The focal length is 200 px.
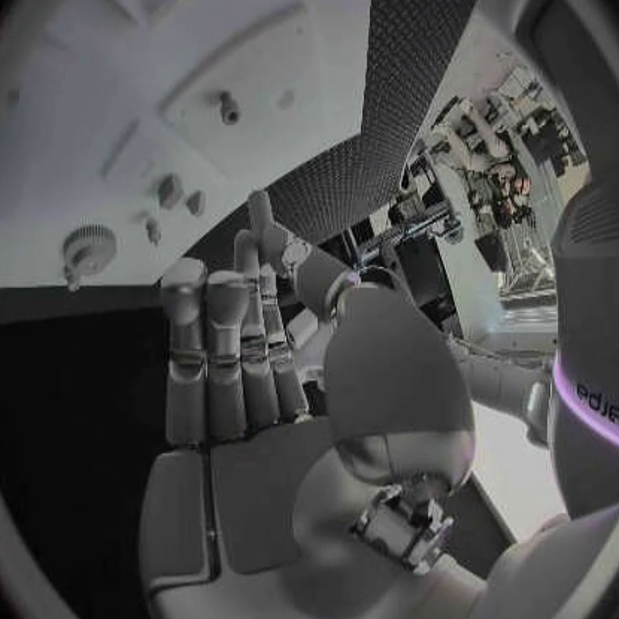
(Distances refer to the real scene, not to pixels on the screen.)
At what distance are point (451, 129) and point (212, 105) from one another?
8.997 feet

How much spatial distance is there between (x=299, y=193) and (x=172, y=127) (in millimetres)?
222

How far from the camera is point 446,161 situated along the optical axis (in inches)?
81.34

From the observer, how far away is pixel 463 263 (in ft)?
8.163

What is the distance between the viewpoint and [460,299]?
266.2cm

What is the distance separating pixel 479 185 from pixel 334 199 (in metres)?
2.697

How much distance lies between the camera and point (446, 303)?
2.897 meters

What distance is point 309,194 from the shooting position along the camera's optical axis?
0.324 metres

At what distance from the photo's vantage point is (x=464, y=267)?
2.491m

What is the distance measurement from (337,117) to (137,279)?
1.095ft

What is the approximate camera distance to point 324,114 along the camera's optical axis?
0.547ft

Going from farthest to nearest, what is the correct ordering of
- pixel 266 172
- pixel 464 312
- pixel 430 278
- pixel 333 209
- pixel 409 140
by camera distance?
1. pixel 464 312
2. pixel 430 278
3. pixel 333 209
4. pixel 409 140
5. pixel 266 172

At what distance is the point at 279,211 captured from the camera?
326mm

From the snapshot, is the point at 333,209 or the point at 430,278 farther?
the point at 430,278

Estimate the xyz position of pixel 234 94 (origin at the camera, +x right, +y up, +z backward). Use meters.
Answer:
(-0.055, 0.124, -0.107)

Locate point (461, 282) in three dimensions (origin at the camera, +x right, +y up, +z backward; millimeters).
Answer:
(2375, 324, -2586)

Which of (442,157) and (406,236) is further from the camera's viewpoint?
(442,157)

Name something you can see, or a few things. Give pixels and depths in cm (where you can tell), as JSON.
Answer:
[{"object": "board", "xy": [126, 81]}, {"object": "peg", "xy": [228, 105], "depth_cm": 10.2}]
